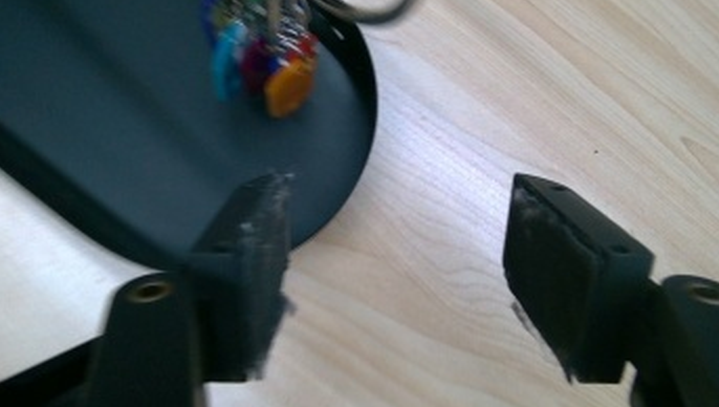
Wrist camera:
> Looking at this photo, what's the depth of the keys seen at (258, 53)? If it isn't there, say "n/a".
roughly 7.5 inches
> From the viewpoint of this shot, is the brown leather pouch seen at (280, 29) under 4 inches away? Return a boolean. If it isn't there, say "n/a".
n/a
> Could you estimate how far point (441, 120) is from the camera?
roughly 9.5 inches
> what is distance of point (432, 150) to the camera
roughly 9.4 inches
